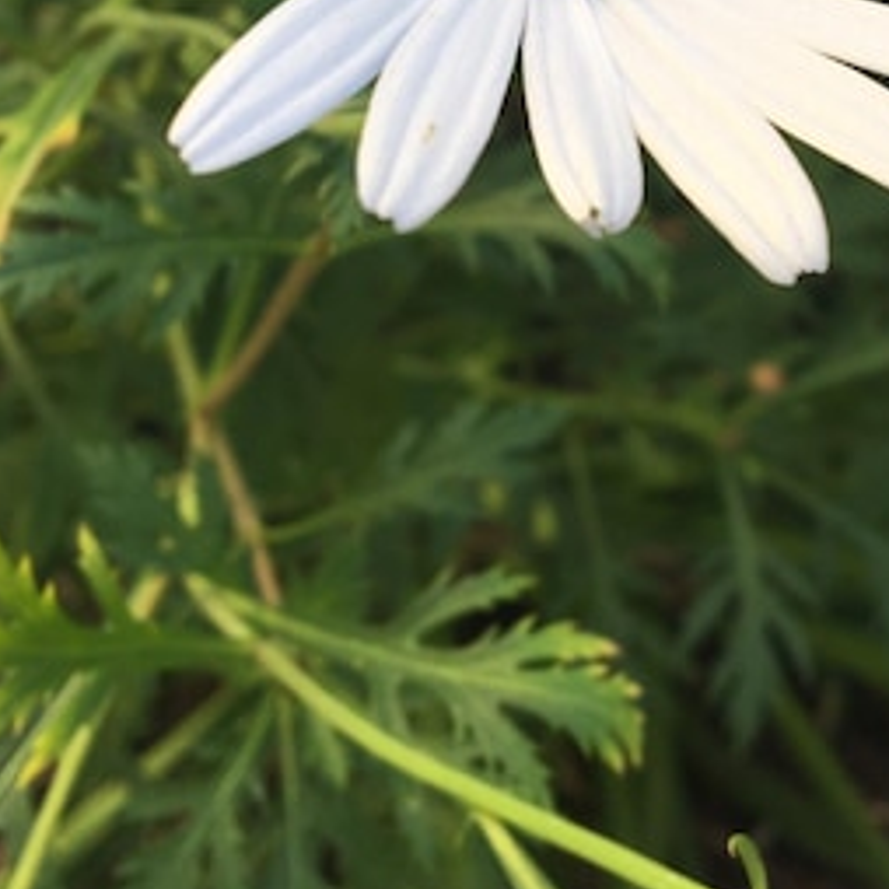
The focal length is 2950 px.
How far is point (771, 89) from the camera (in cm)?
13.9
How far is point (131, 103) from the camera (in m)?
0.20
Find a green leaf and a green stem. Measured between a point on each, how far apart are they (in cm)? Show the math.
Green leaf: at (470, 677), depth ~ 16.9 cm
Green stem: at (610, 852), depth ~ 14.2 cm
Offset in the image plane ~ 0.8 cm
Depth offset = 16.9 - 14.2 = 2.7 cm
Total distance = sqrt(offset in the image plane**2 + depth offset**2) = sqrt(0.8**2 + 2.7**2) = 2.8 cm
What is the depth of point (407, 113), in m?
0.13
